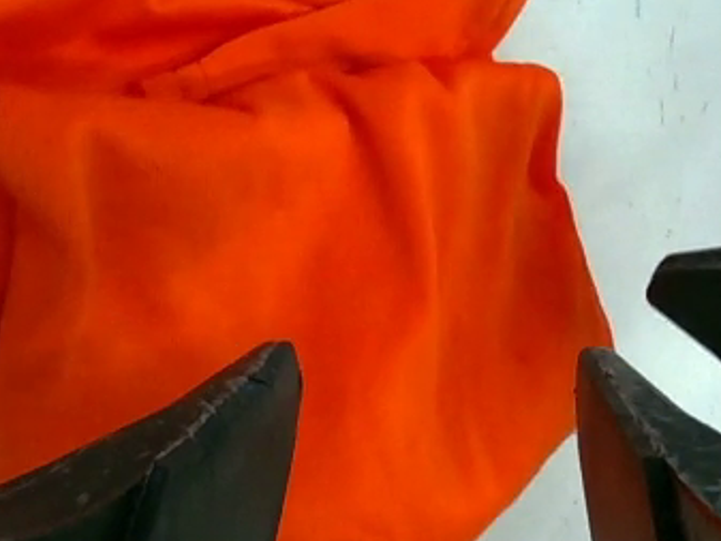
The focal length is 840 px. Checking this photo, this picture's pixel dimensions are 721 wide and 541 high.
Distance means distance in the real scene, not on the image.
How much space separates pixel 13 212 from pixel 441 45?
14.8 cm

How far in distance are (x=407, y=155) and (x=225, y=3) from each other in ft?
0.21

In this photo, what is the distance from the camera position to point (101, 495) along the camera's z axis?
0.282ft

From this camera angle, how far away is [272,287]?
8.43 inches

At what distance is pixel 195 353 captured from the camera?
0.649 feet

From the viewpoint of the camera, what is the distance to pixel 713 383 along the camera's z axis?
0.52 m

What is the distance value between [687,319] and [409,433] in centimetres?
9.2

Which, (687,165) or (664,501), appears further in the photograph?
(687,165)

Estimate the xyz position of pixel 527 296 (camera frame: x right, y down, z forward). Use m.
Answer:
(0.058, 0.009, 0.286)

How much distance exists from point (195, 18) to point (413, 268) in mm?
91

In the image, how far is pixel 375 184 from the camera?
243 mm

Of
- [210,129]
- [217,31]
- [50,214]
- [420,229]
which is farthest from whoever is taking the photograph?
[420,229]

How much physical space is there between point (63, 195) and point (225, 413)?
0.08 metres

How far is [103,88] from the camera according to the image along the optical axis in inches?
8.30

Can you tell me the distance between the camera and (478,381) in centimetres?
26.9

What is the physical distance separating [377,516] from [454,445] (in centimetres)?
3.8

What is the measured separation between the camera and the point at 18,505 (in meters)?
0.08

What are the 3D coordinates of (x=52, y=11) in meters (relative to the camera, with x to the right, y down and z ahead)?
(-0.066, -0.056, 0.189)

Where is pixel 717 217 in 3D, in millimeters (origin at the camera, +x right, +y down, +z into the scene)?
(229, -34, 515)

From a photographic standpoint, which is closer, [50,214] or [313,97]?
[50,214]

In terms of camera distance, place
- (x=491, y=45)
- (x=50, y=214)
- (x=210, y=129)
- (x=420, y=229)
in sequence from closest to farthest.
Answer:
1. (x=50, y=214)
2. (x=210, y=129)
3. (x=420, y=229)
4. (x=491, y=45)

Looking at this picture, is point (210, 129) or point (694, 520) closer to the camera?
point (694, 520)

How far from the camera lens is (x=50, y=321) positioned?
0.17 m
